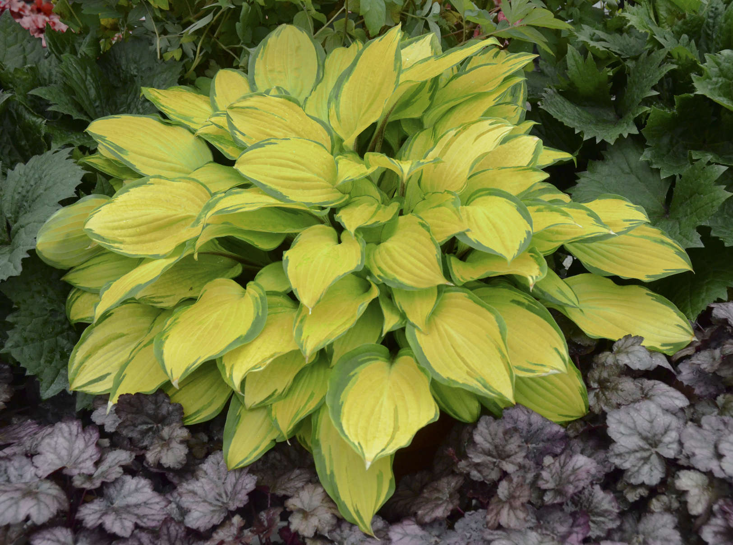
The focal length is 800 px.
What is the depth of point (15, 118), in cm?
86.2
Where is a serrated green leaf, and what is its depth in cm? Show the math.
Position in the image: (624, 179)
Edge pixels: (580, 172), (667, 190)
Apparent size = √((667 - 580)² + (190 - 172)²) = 89 px
Actual size ≈ 9.8 cm
Depth = focal length × actual size / apparent size = 800 × 9.8 / 89 = 88.1 cm
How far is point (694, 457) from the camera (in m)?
0.628
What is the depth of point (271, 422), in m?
0.701
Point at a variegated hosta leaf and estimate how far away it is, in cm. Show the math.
Position in the image: (627, 313)
Edge pixels: (565, 281), (694, 337)
Apparent size = √((694 - 565)² + (337 - 281)²) = 141 px
Actual size ≈ 13.3 cm
Depth = focal length × actual size / apparent size = 800 × 13.3 / 141 = 75.5 cm
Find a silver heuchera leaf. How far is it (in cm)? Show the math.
Position in the image: (125, 507)
Edge pixels: (78, 515), (166, 500)
Apparent size = √((166 - 78)² + (515 - 500)²) = 89 px
Actual size ≈ 7.3 cm
Depth = focal length × actual size / apparent size = 800 × 7.3 / 89 = 65.6 cm
